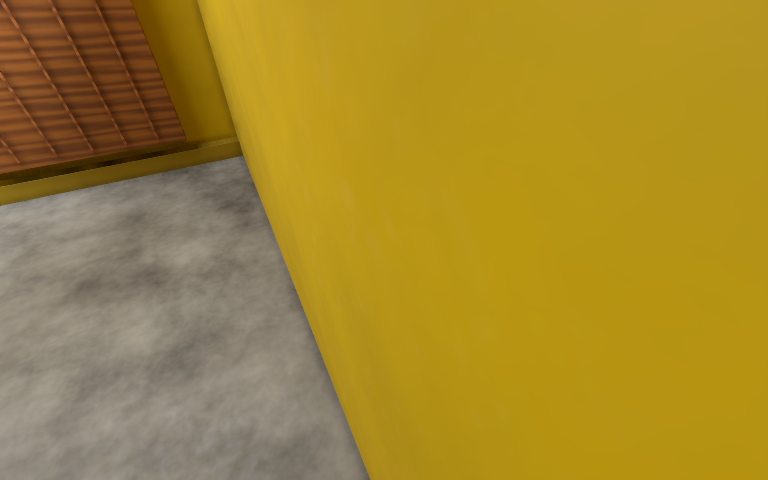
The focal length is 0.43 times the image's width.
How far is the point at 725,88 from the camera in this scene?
6.2 cm

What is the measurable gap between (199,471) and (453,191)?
3.681 ft

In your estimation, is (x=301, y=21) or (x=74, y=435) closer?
(x=301, y=21)

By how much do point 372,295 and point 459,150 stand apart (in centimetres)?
21.4

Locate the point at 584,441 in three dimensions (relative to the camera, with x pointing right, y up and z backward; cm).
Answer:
(7.1, -7.1, -12.3)

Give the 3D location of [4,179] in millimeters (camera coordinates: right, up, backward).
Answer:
(-1952, 311, -1787)

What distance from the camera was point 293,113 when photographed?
1.352ft

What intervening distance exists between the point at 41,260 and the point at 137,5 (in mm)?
1230

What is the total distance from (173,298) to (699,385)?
61.37 inches

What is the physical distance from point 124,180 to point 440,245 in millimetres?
2364

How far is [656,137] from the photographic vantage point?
75 millimetres

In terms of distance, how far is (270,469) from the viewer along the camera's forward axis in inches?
36.34

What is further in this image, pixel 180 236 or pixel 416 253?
pixel 180 236

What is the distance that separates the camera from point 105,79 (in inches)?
64.60

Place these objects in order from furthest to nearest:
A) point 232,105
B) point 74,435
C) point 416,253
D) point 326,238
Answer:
1. point 232,105
2. point 74,435
3. point 326,238
4. point 416,253

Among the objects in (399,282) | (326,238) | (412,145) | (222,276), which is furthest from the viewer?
(222,276)

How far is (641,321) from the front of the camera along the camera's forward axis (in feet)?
0.296

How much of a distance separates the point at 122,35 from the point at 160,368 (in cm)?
148.8

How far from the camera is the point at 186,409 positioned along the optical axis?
103.7 cm

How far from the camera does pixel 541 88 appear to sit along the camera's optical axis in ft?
0.317

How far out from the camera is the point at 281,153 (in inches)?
23.82

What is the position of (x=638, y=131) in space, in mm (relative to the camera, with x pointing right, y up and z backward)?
(57, 24, -77)

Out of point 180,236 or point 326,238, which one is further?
point 180,236
